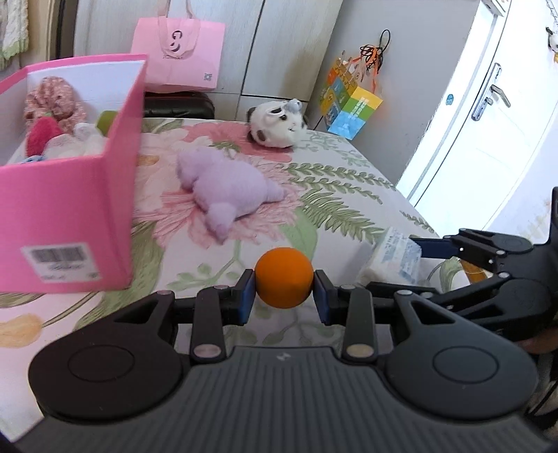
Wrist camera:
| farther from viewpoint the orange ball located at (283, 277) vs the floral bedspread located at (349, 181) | The floral bedspread. |
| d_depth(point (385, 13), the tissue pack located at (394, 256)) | 486 mm. |
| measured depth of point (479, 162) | 766 mm. |
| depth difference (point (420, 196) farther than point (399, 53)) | 146 mm. |
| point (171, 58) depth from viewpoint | 669 mm. |
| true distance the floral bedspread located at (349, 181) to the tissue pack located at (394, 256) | 195 mm. |
